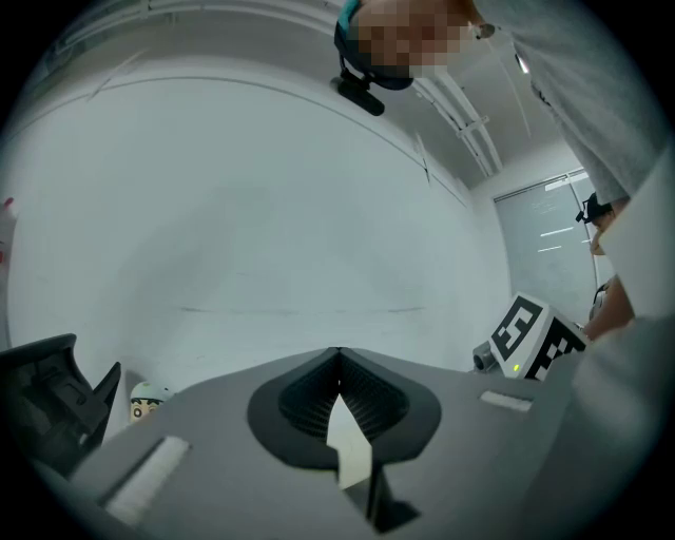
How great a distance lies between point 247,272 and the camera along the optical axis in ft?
1.386

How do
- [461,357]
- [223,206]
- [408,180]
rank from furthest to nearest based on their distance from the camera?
[461,357]
[408,180]
[223,206]

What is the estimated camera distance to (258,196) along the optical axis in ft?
1.499

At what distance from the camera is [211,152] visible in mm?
380

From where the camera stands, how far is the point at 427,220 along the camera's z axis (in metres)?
0.924

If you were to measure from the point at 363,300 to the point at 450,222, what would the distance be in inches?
44.11

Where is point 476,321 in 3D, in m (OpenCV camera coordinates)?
(1.343, 0.478, 1.223)

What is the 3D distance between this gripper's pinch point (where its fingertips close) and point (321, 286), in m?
0.424

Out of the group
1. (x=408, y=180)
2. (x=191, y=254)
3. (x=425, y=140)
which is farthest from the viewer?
(x=425, y=140)

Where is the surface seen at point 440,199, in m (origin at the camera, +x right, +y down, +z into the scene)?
(0.826, -0.584, 1.090)

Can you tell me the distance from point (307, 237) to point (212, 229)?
29.6 centimetres

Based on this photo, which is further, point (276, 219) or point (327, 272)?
point (327, 272)

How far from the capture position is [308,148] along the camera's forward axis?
566mm

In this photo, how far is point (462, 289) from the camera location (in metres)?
1.088

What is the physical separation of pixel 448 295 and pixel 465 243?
686 mm

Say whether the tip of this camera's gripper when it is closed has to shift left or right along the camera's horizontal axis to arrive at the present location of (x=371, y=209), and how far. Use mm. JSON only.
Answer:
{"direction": "right", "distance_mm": 146}

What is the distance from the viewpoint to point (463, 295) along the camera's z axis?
3.571ft

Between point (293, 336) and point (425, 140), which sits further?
point (425, 140)

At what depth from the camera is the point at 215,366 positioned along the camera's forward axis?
342 millimetres

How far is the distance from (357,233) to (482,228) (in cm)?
204.9

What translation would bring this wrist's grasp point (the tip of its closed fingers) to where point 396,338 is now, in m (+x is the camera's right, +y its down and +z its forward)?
(0.255, 0.246, 0.556)

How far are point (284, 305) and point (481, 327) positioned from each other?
1.957m

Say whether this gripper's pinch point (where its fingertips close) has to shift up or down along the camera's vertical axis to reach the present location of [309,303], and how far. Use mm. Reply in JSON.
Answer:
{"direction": "down", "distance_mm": 47}

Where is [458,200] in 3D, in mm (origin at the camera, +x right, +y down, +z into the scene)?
(1245, -738, 1335)

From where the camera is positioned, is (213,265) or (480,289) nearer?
(213,265)

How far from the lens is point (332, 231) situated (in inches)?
22.66

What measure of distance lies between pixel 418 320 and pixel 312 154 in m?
0.927
